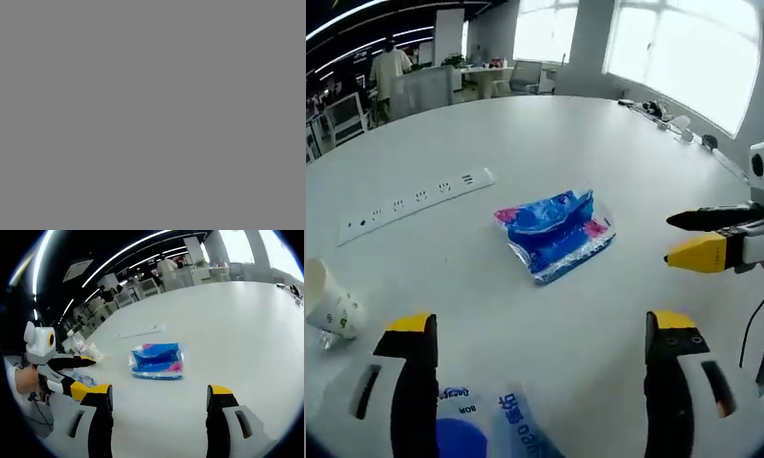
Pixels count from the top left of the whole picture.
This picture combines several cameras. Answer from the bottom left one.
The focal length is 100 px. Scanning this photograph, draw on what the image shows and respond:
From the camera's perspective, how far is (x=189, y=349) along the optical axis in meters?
0.244

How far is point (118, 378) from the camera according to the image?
259 millimetres

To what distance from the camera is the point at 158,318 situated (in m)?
0.451

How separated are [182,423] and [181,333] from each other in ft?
0.813

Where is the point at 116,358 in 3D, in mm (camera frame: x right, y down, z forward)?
(-150, 61, 341)

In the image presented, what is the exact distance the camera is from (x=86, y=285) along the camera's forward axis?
3736mm

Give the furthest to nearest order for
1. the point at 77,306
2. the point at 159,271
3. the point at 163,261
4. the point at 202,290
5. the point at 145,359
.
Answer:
the point at 77,306 > the point at 159,271 > the point at 163,261 > the point at 202,290 > the point at 145,359

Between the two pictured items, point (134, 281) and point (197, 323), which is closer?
point (197, 323)

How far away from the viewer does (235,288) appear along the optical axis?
17.22 inches

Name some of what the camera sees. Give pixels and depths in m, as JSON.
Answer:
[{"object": "blue packet", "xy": [157, 360], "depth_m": 0.238}]

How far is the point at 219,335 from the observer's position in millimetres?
235

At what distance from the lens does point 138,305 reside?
835 millimetres

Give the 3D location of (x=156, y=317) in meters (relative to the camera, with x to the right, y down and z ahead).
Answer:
(-0.002, -0.114, 0.469)

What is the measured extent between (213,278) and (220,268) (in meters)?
0.530

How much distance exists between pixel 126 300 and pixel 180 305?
2709mm

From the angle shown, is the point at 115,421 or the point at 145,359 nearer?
the point at 115,421

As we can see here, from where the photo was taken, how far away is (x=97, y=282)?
408.0 cm

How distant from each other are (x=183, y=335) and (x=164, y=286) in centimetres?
132.9
